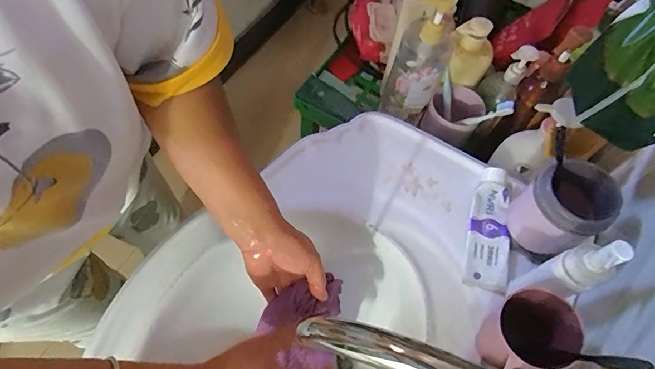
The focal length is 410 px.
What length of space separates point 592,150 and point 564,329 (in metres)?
0.280

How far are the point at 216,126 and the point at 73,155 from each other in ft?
0.471

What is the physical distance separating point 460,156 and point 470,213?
9.2 centimetres

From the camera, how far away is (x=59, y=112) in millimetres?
252

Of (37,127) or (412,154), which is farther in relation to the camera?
(412,154)

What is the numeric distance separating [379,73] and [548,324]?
1.824 ft

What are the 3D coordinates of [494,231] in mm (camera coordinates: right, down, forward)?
(223, 63, 557)

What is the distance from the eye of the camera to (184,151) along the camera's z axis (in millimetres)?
393

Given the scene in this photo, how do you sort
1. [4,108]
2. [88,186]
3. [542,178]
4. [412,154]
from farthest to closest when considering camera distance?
[412,154] → [542,178] → [88,186] → [4,108]

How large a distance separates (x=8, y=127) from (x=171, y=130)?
6.42 inches

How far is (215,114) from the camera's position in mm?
399

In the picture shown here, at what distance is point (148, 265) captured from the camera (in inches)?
19.94

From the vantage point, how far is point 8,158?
232 mm

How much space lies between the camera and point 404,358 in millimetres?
218

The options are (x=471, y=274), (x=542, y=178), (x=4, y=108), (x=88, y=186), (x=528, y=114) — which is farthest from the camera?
(x=528, y=114)

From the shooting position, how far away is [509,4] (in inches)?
36.32

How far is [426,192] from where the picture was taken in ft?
1.935

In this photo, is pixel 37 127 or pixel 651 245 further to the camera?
pixel 651 245

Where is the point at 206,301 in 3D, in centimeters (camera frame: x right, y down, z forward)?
(-15.6, 15.0, 51.1)

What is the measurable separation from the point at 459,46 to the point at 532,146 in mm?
206

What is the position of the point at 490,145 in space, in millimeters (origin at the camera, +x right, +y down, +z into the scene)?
(312, -74, 798)

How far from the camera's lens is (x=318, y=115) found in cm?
74.4

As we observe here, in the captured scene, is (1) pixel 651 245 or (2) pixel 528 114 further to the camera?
(2) pixel 528 114
